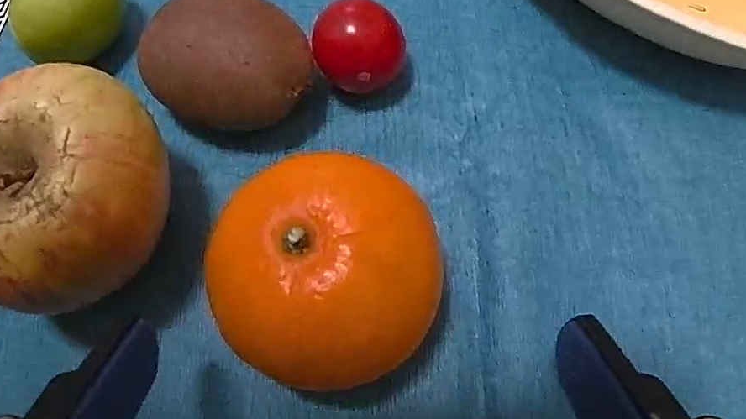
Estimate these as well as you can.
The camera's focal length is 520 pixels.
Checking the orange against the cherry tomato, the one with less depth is the orange.
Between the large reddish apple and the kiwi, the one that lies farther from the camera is the kiwi.
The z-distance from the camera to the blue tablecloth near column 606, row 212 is 0.142 m.
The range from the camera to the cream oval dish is 0.131 m.
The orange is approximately 0.053 m in width.
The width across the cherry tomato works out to 0.029 m.
